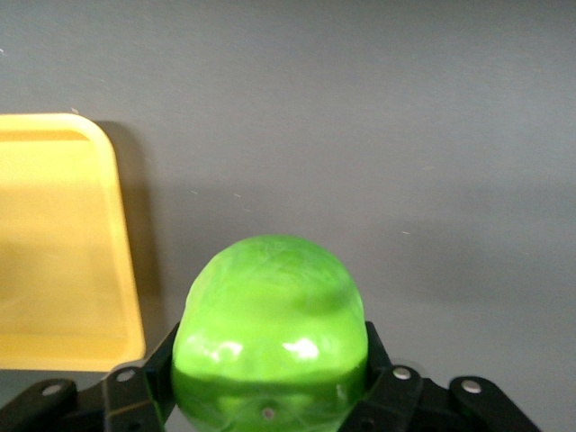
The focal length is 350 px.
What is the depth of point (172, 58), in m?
0.308
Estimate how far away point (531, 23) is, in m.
0.283
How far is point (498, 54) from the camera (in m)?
0.290
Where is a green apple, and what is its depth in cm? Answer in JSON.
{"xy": [271, 346], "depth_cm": 11.6}
